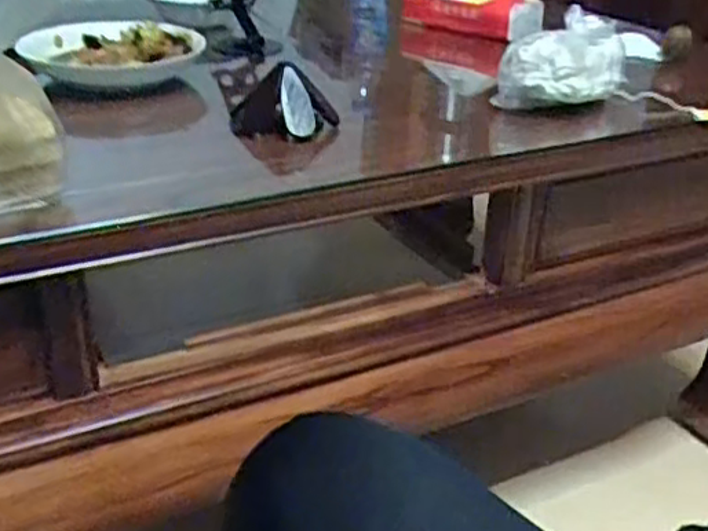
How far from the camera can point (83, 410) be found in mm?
681

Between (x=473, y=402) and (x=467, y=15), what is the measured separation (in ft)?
1.90

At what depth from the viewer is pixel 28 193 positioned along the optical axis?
61.4cm

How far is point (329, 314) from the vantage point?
0.81 m

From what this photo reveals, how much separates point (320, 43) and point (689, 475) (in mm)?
1489

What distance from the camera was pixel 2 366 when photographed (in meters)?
0.64

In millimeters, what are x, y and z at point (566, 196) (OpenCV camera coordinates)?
(217, -71, 867)

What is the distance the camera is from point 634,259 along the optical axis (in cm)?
96.9

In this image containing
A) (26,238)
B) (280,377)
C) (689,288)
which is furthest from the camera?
(689,288)

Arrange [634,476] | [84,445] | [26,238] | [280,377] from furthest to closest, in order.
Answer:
[634,476] > [280,377] > [84,445] > [26,238]

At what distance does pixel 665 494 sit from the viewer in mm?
1205

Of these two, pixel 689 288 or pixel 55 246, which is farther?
pixel 689 288

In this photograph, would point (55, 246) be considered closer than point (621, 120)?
Yes

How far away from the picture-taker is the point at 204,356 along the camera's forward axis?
2.440 feet

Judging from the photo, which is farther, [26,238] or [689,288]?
[689,288]

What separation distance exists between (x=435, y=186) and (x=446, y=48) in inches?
19.73

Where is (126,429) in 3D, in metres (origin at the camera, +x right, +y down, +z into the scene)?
(-0.192, 0.139, 0.702)

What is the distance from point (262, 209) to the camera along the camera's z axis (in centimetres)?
67.0

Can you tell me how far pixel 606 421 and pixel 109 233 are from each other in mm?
910

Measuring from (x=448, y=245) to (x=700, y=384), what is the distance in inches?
20.38

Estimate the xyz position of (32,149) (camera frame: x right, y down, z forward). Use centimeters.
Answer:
(-23.3, -8.4, 60.5)

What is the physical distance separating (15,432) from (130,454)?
98 millimetres

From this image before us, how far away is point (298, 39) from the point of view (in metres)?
2.27
